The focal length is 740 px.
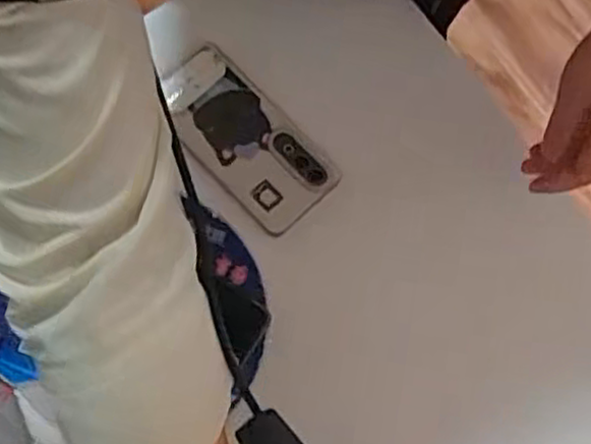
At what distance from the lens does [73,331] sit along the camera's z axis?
1.020 ft

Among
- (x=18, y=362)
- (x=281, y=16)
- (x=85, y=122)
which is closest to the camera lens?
(x=85, y=122)

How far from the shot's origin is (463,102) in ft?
2.370

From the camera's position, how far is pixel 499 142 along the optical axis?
2.326ft

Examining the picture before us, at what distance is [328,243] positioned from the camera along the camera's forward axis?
2.387 ft

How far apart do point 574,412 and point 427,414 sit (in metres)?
0.122

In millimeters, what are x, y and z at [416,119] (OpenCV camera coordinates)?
(118, -100, 733)

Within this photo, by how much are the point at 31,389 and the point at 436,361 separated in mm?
357

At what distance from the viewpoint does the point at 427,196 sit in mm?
727

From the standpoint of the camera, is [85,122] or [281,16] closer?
[85,122]

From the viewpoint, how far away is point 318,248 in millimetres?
727

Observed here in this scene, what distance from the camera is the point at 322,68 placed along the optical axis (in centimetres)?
74.1

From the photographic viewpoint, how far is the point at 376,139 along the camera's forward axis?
0.738 meters

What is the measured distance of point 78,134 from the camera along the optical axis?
0.294 m

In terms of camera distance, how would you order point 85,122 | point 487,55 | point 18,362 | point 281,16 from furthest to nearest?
point 281,16 → point 487,55 → point 18,362 → point 85,122

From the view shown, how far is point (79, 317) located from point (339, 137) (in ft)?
1.534

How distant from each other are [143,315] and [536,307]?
1.461 feet

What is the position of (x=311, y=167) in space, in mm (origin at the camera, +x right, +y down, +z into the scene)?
(13, -43, 587)

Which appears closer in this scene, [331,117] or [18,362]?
[18,362]

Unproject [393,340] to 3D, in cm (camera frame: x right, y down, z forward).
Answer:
(9.2, 11.1, 70.4)

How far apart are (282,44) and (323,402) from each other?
0.348m

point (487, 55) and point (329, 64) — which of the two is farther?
point (329, 64)

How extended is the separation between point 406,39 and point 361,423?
369mm
